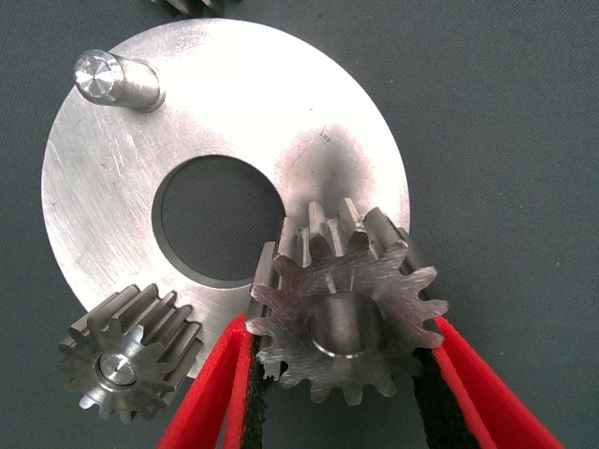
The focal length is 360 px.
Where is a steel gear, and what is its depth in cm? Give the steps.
Pixel: (342, 317)
Edges: (270, 364), (407, 249)
Span in the image = √((407 − 270)² + (364 − 249)²) = 179 px
Physical span ≈ 3.8 cm
Depth = focal length × physical span / span in the image = 360 × 3.8 / 179 = 7.6 cm
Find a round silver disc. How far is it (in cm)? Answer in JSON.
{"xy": [256, 97], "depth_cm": 12.0}
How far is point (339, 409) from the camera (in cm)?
15.8
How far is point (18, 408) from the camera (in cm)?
17.0
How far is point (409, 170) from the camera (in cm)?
12.9
